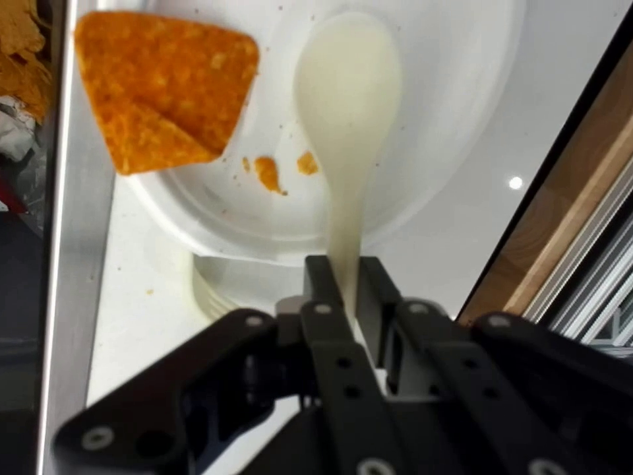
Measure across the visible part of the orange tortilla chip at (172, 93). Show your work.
Physical span ≈ 4.8 cm
Endpoints: (87, 93), (248, 93)
Span in the image = 248 - 87 = 161 px
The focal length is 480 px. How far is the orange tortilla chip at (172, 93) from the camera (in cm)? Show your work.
Distance from the camera = focal length * physical span / span in the image = 480 * 4.8 / 161 = 14.3 cm
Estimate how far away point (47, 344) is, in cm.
19.0
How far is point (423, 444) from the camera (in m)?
0.084
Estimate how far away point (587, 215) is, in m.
0.342
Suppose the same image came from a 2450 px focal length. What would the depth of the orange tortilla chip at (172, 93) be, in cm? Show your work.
Distance from the camera = focal length * physical span / span in the image = 2450 * 4.8 / 161 = 73.0 cm
